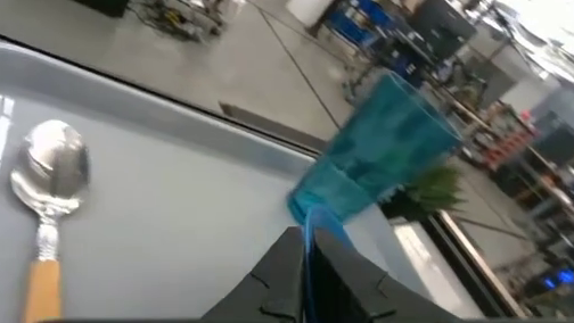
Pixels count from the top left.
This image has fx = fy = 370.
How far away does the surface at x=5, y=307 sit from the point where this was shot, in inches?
7.0
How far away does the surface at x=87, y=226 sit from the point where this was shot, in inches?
9.3
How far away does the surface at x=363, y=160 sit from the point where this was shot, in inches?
13.3
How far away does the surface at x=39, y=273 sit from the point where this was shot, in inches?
7.7
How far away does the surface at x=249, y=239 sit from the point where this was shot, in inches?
12.7
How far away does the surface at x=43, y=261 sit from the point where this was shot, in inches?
7.9
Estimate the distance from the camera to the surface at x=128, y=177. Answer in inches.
11.3
